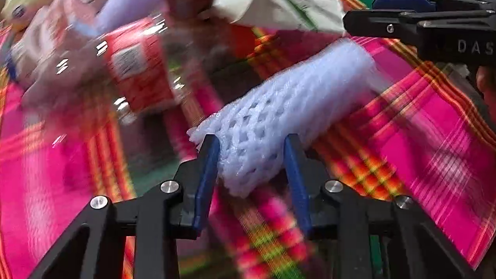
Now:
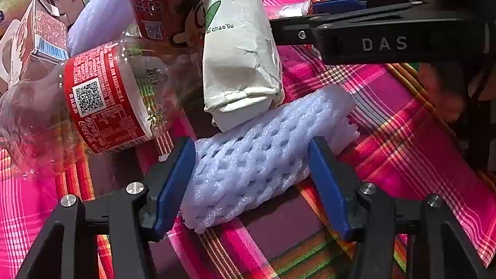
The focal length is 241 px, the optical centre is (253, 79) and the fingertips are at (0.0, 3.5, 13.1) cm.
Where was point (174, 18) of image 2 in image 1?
out of view
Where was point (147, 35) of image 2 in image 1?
[176, 12]
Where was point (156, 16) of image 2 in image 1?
out of view
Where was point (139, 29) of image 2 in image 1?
[169, 7]
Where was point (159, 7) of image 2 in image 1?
out of view
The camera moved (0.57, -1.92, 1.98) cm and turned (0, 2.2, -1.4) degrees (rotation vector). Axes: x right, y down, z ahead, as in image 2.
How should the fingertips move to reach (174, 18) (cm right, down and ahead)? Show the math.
In image 1: out of view, so can't triangulate
Depth ≈ 12.2 cm
Right of the camera ≈ -4.3 cm
Down from the camera ≈ -3.3 cm
From the fingertips = (right, down, depth) - fingertips = (-4.3, -3.3, 12.2) - (0.0, 3.5, 13.1) = (-4.3, -6.8, -0.9) cm
Would closing now pinch that exact spot? no
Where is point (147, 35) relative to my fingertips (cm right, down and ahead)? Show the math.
In image 1: (176, 12)
Lens distortion: small
Without the rotation = (176, 12) rotated by (0, -2.2, 1.4) degrees = (167, 9)
Disparity in y = 9 - 35 = -26 px
Pixels from centre = 9 - 79 = -70 px
Depth = (focal length * move down - pixels from centre * move ahead) / disparity = (241 * (-1.92) - (-70) * 1.98) / (-26) = (-462.72 - (-138.6)) / (-26) = -324.12 / (-26) = 12.5 cm
Right of the camera ≈ -6.0 cm
Down from the camera ≈ -2.5 cm
From the fingertips = (right, down, depth) - fingertips = (-6.0, -2.5, 12.5) - (0.0, 3.5, 13.1) = (-6.0, -6.0, -0.6) cm
Would closing now pinch that exact spot? no
